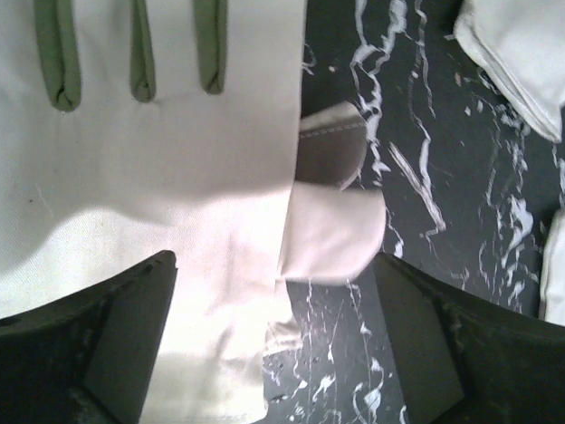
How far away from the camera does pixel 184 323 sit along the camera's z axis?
0.587 feet

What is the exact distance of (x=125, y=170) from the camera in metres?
0.165

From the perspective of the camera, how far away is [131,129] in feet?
0.542

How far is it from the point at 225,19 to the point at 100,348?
142 mm

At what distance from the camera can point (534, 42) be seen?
0.244 m

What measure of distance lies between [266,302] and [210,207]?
0.057 m

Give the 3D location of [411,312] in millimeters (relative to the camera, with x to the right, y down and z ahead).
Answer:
(40, 31, 111)

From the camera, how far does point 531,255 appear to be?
12.08 inches

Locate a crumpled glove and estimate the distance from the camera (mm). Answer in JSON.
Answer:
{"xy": [148, 176], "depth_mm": 166}

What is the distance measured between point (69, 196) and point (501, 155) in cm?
29.1

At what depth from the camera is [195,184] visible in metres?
0.167

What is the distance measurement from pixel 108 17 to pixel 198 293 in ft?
0.428

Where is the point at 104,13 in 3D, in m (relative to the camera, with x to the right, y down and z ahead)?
(-0.076, -0.085, 0.150)

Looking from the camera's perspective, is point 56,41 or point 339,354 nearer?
point 56,41

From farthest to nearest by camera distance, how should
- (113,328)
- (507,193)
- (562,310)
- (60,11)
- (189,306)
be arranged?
(562,310)
(507,193)
(189,306)
(60,11)
(113,328)

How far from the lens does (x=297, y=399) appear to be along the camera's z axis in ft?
0.804

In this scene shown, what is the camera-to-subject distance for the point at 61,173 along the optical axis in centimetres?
15.6

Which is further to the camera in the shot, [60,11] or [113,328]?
[60,11]
